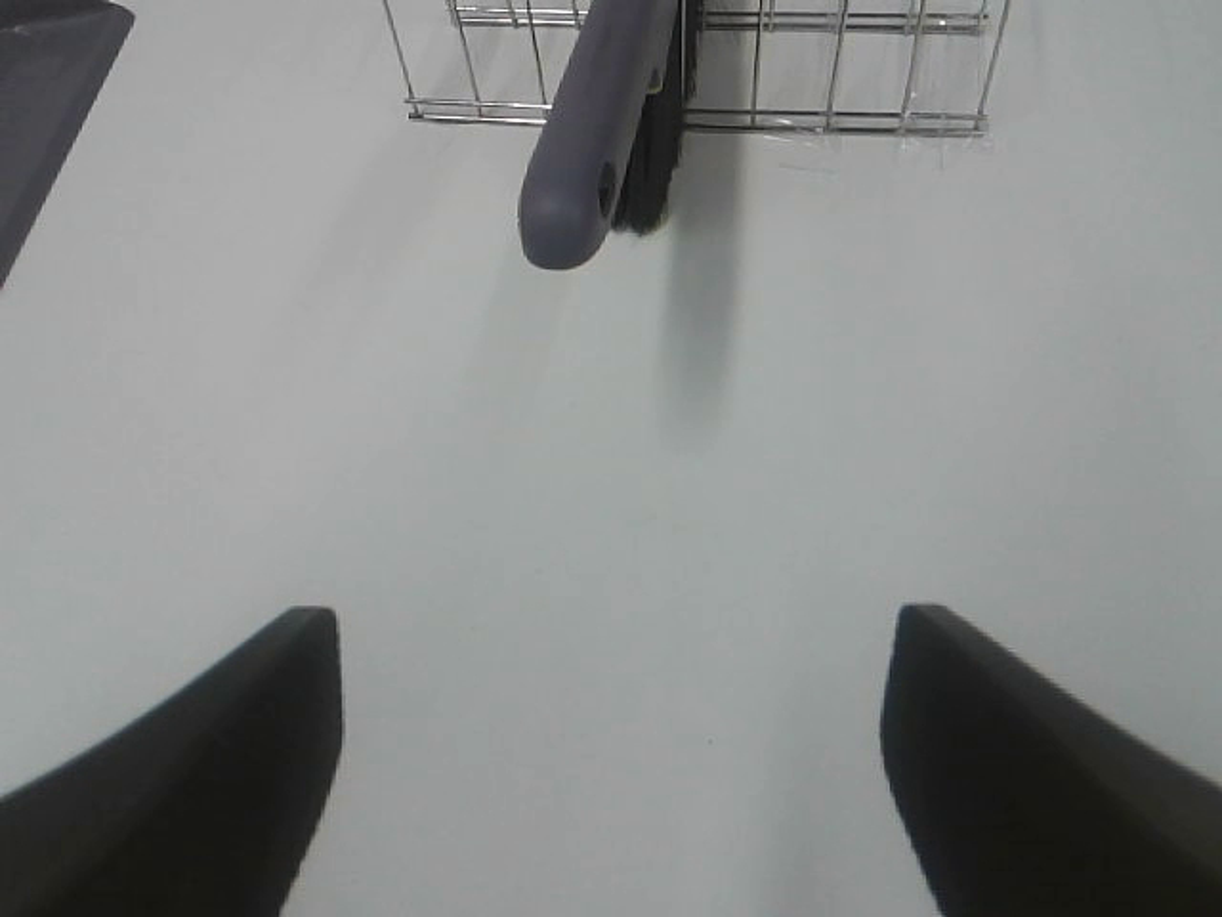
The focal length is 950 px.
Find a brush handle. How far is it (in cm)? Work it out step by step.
Location: (579, 163)
Edge pixels: (551, 113), (632, 142)
Size in pixels = sqrt((632 - 551)**2 + (142 - 113)**2) = 86 px
True size ~ 2.8 cm
Depth = focal length * true size / size in pixels = 950 * 2.8 / 86 = 30.9 cm
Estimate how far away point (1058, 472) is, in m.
0.385
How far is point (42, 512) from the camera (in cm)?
41.6
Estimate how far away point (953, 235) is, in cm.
45.0
